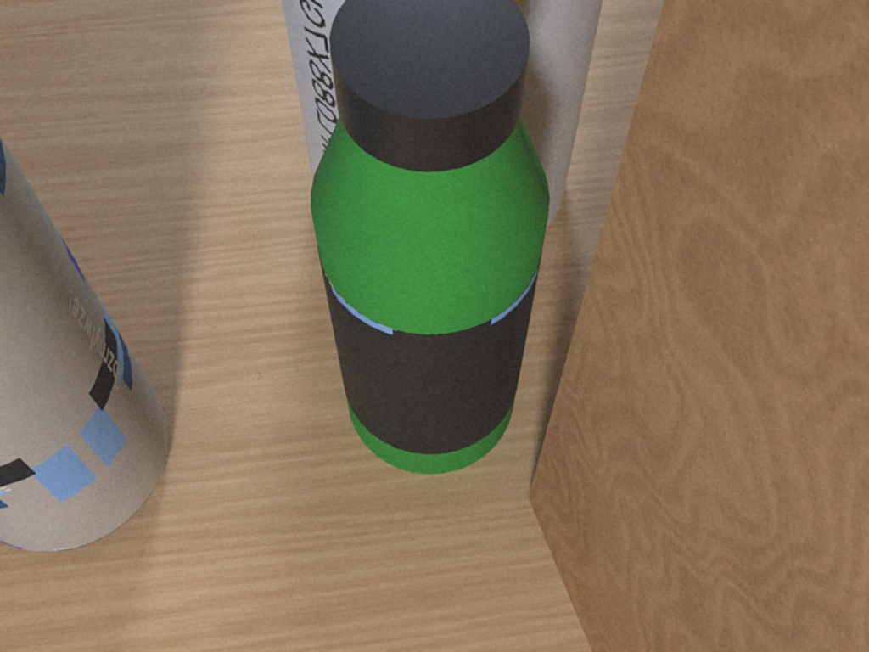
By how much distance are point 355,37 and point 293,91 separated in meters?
0.17

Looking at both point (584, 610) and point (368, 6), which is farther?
point (584, 610)

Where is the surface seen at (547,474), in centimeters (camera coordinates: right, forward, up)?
(2.5, 23.1, -3.3)

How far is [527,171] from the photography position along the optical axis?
6.91 inches

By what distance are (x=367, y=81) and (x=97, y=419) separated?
104mm

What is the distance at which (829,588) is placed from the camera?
0.11m

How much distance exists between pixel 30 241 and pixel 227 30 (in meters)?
0.18

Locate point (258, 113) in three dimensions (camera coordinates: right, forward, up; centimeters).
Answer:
(-5.4, 31.6, 6.5)

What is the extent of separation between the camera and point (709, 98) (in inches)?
4.14

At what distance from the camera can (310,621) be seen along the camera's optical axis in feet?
0.81

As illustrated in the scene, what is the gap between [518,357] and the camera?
228mm

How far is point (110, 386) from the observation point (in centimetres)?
21.6

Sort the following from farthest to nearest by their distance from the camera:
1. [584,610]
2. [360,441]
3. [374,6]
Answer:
[360,441] → [584,610] → [374,6]

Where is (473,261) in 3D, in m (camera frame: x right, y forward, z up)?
(0.007, 0.176, 0.011)

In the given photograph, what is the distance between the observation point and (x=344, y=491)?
0.26 meters

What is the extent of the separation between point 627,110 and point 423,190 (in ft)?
0.56

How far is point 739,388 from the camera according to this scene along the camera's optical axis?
0.12 meters

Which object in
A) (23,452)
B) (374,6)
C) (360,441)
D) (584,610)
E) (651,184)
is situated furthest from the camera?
(360,441)

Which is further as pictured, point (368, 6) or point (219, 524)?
point (219, 524)

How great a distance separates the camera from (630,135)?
0.13 m

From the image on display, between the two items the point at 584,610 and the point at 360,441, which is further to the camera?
the point at 360,441

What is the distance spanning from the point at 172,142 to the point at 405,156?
17.5 cm

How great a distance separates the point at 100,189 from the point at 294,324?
7.5 centimetres
